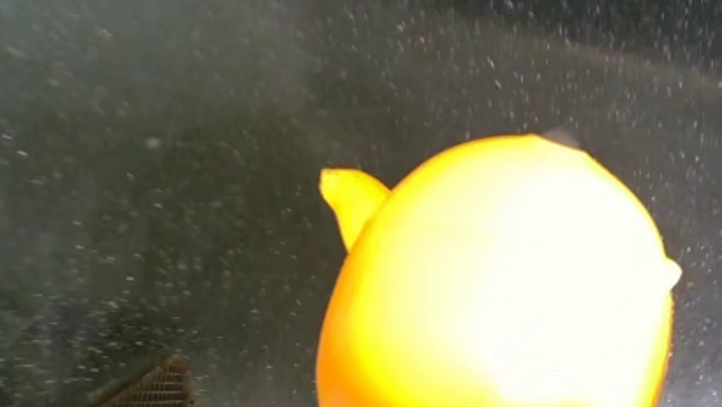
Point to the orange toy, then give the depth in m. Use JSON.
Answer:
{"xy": [490, 316], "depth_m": 0.087}

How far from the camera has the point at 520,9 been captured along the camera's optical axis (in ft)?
0.79

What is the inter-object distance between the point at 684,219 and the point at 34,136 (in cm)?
26.5

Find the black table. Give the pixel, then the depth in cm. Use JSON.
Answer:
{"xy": [69, 113], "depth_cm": 25.2}

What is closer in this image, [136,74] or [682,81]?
[682,81]

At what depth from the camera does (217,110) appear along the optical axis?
0.24m

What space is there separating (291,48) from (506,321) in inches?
7.46

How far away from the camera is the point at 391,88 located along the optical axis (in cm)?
23.8

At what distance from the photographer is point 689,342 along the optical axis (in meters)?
0.20

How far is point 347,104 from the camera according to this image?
9.41 inches

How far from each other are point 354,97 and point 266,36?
48 millimetres

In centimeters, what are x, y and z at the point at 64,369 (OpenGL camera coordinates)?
(-11.2, -6.3, -22.8)

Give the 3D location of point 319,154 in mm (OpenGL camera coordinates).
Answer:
(-16, 20, -235)

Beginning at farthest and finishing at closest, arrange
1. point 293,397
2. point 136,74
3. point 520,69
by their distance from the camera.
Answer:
point 136,74, point 520,69, point 293,397

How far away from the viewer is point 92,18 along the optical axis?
0.26m

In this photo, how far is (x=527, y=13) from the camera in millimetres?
238

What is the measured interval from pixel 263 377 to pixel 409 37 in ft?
0.49

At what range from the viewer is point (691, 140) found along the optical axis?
0.709ft
